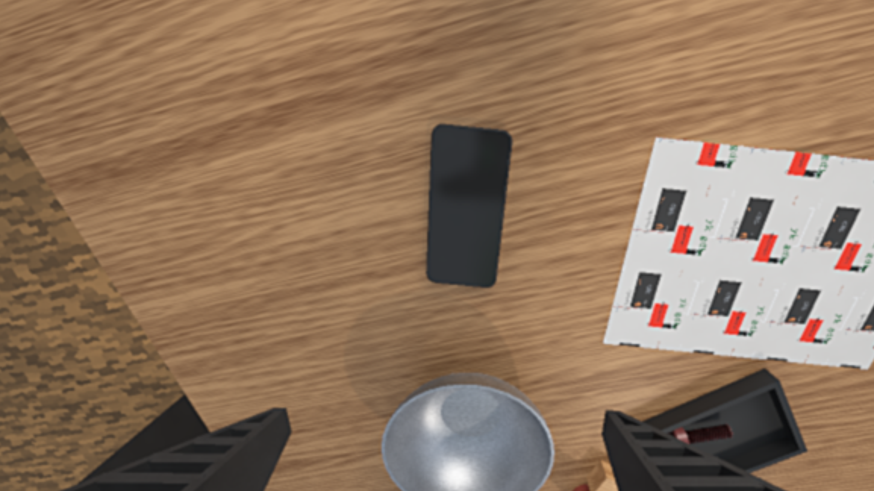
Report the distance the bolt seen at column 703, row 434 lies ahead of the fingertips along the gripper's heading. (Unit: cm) Along the gripper's pointing direction, the bolt seen at column 703, row 434 lies ahead of the fingertips by 24.5 centimetres.
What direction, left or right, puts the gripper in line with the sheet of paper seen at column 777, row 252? The sheet of paper seen at column 777, row 252 lies to the gripper's right.
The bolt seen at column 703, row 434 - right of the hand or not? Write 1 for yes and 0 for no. 1
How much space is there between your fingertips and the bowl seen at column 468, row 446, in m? The gap between the jaw tips and the bowl seen at column 468, row 446 is about 0.381 metres.
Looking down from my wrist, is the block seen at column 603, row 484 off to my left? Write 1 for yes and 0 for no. 0
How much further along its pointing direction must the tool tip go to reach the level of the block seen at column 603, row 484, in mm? Along the gripper's pointing direction, the block seen at column 603, row 484 lies ahead of the fingertips by 242 millimetres.
